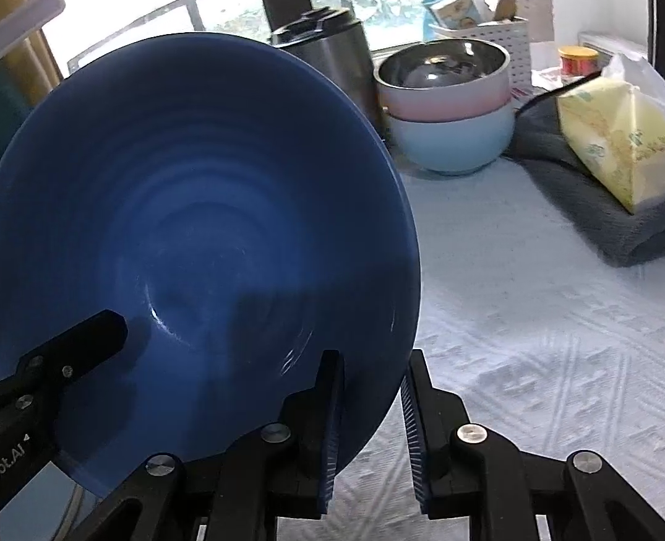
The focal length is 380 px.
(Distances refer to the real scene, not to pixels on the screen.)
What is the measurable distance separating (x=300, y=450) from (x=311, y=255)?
0.276 feet

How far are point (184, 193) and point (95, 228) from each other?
0.155 feet

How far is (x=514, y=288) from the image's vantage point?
0.731ft

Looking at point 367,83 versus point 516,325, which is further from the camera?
point 367,83

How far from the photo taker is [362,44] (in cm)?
28.6

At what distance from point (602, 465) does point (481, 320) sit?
16.2cm

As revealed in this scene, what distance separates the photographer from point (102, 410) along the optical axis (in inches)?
5.54

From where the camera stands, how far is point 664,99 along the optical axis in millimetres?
188

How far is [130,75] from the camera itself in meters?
0.108

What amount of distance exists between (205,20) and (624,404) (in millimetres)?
2133

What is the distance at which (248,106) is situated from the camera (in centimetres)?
12.2

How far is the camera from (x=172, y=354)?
0.166 meters

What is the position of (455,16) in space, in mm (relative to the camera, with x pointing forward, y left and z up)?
(338, -130, 282)

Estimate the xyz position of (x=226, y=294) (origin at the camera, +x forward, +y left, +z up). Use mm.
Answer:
(168, 48, -11)

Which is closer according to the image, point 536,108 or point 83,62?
point 536,108

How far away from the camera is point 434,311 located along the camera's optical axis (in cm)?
23.3

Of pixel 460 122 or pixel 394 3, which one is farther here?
pixel 394 3
